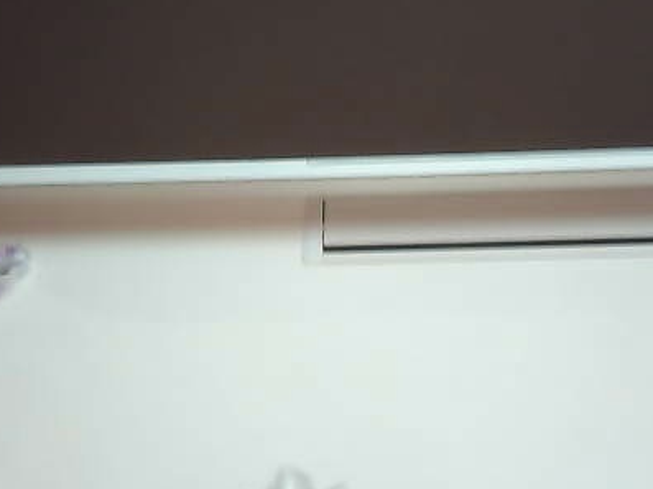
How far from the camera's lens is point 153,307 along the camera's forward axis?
0.46m

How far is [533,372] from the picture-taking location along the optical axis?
15.16 inches

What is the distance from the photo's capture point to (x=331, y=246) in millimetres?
522

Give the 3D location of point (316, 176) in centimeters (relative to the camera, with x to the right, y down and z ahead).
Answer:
(-0.8, -5.7, 62.8)

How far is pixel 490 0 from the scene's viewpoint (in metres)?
0.54

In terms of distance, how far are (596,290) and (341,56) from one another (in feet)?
0.81

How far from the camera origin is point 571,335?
0.41 meters

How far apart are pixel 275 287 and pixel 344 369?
9.9cm

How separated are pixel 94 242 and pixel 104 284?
66 millimetres

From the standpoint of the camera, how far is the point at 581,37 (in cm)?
55.1

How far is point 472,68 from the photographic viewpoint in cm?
56.2

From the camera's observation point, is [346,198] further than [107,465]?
Yes

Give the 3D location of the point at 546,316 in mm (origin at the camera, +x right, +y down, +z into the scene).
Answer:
(128, 42, 431)

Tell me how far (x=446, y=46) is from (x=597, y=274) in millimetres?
201

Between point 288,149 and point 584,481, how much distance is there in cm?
36.0

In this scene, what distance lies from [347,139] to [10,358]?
0.30 metres

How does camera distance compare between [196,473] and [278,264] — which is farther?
[278,264]

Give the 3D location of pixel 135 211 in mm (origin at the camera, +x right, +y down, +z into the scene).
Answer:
(-150, -26, 587)

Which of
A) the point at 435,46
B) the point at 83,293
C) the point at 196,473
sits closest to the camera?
the point at 196,473

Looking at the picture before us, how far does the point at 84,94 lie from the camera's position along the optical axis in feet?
1.87

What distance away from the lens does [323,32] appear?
0.55m

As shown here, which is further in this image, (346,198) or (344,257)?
(346,198)

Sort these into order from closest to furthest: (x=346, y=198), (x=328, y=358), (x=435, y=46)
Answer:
(x=328, y=358) < (x=435, y=46) < (x=346, y=198)
